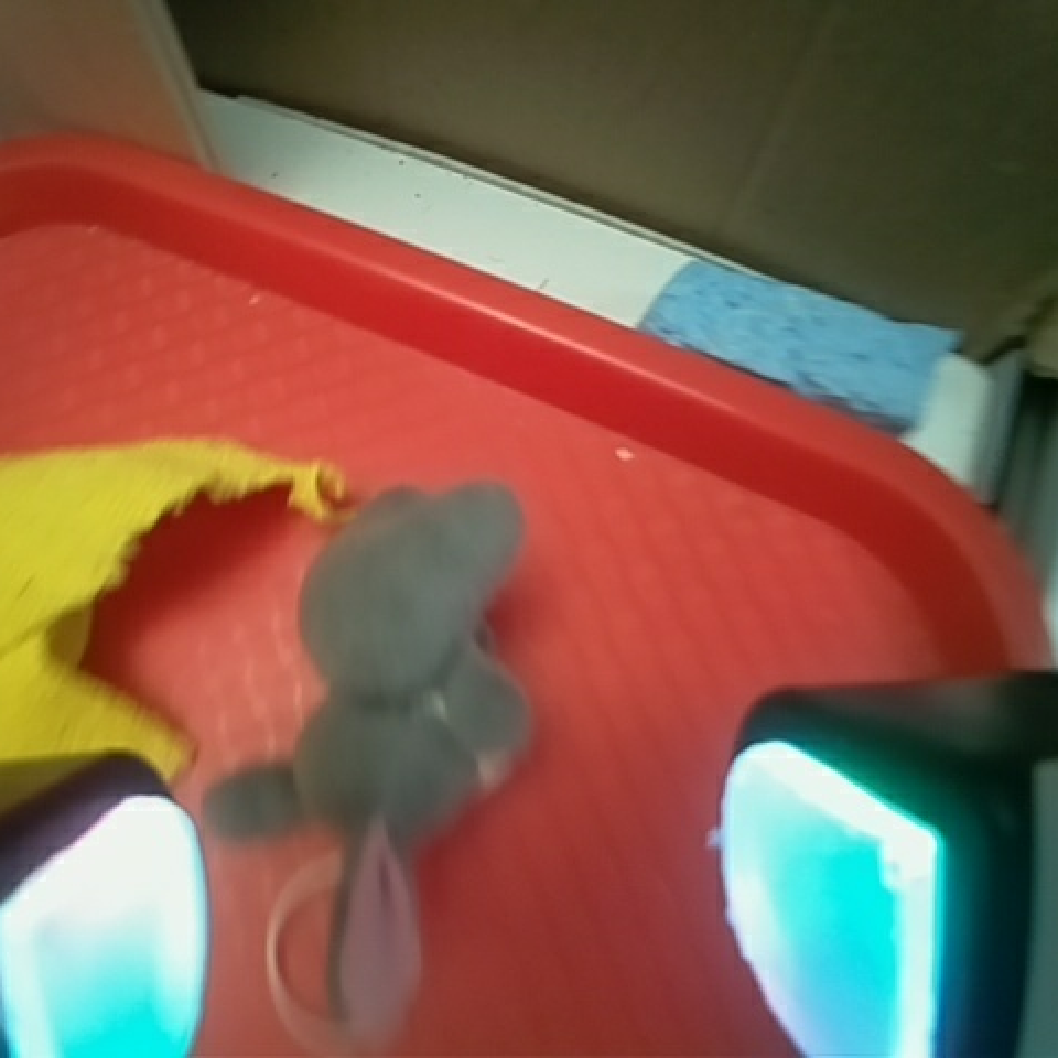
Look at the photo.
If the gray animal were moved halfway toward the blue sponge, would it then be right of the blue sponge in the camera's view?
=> no
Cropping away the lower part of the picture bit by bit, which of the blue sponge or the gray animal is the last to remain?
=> the blue sponge
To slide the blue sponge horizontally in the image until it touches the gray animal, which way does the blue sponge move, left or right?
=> left
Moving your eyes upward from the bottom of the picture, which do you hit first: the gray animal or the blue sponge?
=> the gray animal
